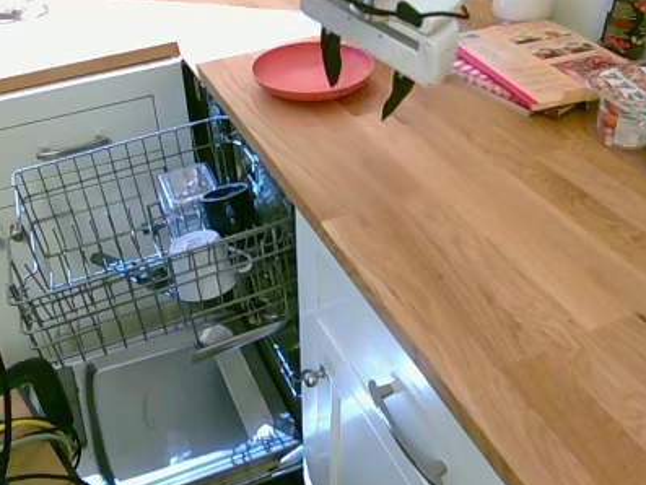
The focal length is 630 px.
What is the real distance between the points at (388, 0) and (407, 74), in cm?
9.8
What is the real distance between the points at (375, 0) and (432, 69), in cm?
9.3
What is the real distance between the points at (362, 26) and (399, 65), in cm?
6.0
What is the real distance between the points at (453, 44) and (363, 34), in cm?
10.3
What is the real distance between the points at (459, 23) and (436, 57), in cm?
4.5
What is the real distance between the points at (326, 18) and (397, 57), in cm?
10.3
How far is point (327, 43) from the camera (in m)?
0.769
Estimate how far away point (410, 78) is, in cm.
70.2
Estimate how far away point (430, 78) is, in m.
0.667
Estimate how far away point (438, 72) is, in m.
0.654
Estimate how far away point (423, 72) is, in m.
0.670
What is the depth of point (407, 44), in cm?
66.8
